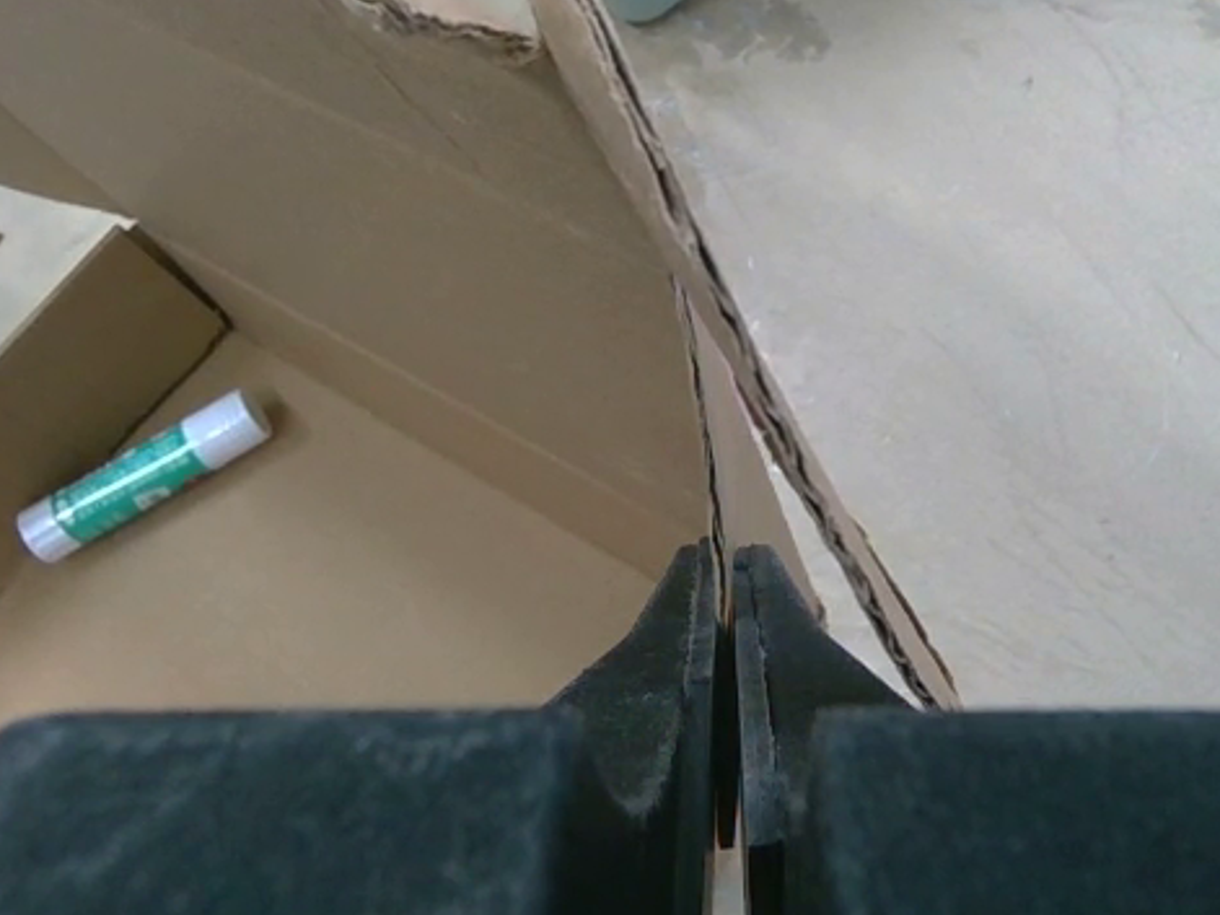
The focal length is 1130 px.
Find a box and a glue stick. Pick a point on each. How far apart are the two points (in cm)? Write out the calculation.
Box: pixel (413, 524), depth: about 36.6 cm
Glue stick: pixel (224, 428), depth: about 36.8 cm
Gap across the image: about 7.0 cm
Depth gap = 36.8 - 36.6 = 0.2 cm
Total distance = sqrt(gap across the image^2 + depth gap^2) = sqrt(7.0^2 + 0.2^2) = 7.0 cm
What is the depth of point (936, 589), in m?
0.340
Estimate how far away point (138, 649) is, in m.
0.356
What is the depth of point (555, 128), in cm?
13.3
